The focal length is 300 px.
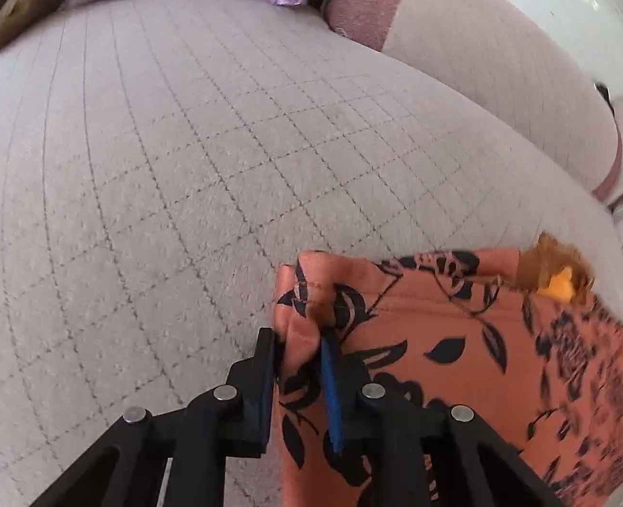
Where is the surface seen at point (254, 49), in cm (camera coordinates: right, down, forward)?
(-5.3, -20.1, 23.6)

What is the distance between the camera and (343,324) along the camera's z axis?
11.1 centimetres

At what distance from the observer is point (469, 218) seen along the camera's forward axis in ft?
0.674

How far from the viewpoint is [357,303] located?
0.377ft

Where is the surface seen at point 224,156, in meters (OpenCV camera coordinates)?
(-0.050, -0.057, 0.160)

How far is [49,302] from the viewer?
0.093 m

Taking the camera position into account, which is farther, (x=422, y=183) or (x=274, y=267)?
(x=422, y=183)

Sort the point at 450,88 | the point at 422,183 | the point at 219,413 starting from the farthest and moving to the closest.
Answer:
the point at 450,88 > the point at 422,183 > the point at 219,413

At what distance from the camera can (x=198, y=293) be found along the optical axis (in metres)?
0.121

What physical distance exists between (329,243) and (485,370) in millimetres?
105

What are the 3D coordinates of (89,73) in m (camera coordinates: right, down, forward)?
(-0.189, -0.159, 0.166)

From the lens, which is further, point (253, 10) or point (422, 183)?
point (253, 10)

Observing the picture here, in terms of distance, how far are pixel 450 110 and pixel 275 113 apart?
23.8cm

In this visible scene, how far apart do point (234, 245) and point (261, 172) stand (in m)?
0.051

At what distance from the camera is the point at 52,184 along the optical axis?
118 mm

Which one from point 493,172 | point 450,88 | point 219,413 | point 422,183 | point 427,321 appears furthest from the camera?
point 450,88

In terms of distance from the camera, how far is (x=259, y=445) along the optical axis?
0.060 meters

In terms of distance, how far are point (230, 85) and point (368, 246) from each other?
0.528 ft

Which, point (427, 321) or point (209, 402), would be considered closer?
point (209, 402)

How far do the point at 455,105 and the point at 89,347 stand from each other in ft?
1.409

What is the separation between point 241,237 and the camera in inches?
5.49

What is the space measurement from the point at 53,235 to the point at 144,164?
2.56 inches

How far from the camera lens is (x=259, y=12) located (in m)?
0.285
